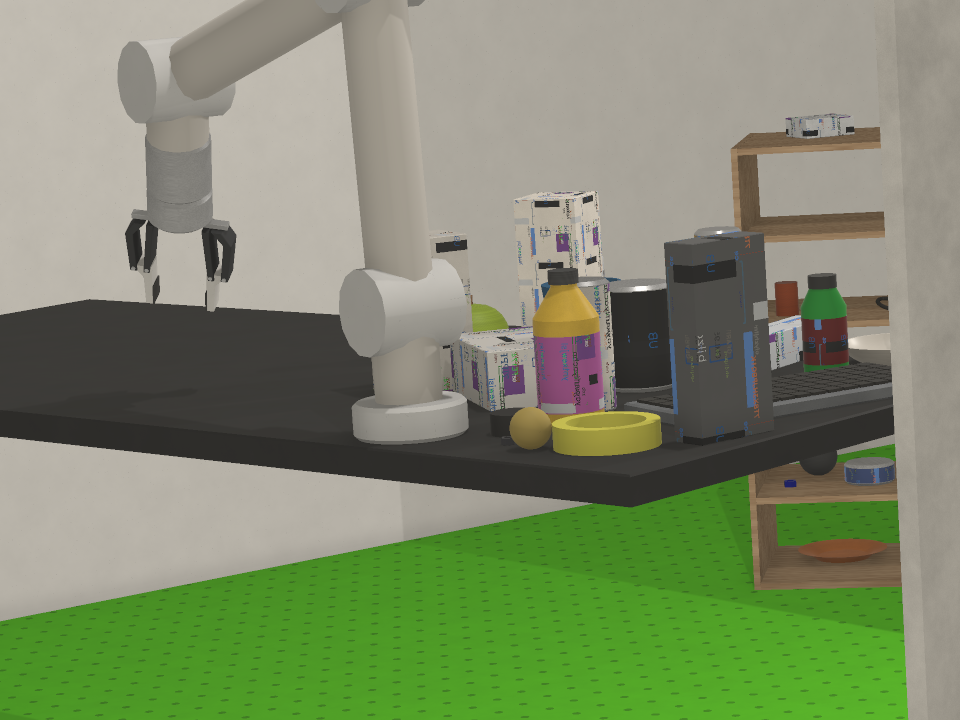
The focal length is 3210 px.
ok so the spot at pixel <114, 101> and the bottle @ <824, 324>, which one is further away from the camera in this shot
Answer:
The spot at pixel <114, 101>.
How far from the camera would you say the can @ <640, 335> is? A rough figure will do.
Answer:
3.3 m.
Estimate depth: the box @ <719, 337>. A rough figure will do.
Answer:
3.0 m.
